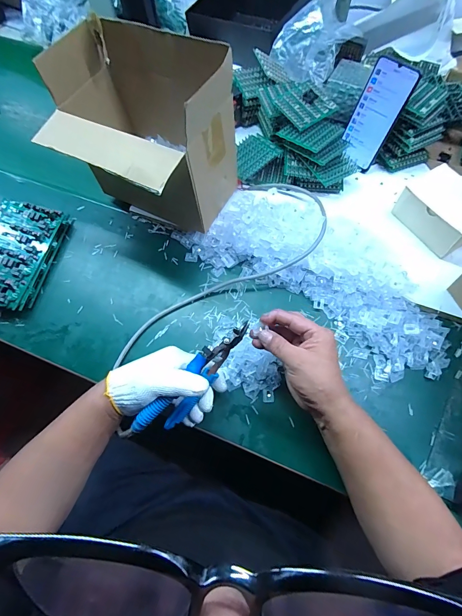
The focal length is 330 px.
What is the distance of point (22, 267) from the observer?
1.763 feet

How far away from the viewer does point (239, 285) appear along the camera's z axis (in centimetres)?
54.7

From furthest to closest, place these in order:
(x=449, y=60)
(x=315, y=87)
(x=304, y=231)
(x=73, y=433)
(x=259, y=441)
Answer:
(x=449, y=60)
(x=315, y=87)
(x=304, y=231)
(x=259, y=441)
(x=73, y=433)

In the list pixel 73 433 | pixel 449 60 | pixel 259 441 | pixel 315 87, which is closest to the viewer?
pixel 73 433

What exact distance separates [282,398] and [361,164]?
0.455 m

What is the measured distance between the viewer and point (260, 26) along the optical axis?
2.818 ft

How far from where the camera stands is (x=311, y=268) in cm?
51.9

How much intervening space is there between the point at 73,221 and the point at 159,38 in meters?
0.324

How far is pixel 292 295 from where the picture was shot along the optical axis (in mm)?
541

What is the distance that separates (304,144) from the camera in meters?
0.559

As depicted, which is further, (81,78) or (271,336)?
(81,78)

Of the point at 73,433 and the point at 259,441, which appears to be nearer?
the point at 73,433

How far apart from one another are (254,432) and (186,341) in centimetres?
16.7

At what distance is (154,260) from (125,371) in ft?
0.755

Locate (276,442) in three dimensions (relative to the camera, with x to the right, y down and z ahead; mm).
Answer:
(65, 189, 461)

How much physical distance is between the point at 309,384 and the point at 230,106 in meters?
0.398

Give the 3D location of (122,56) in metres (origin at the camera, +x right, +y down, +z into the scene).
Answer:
(-0.169, -0.390, 0.512)

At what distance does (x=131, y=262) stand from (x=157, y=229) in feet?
0.262

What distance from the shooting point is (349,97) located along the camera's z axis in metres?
0.585

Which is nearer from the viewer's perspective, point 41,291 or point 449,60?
point 41,291

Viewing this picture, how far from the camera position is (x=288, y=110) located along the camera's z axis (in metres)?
0.579

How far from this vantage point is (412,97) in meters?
0.546

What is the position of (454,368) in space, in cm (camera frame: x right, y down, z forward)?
(32.8, 8.8, 48.1)
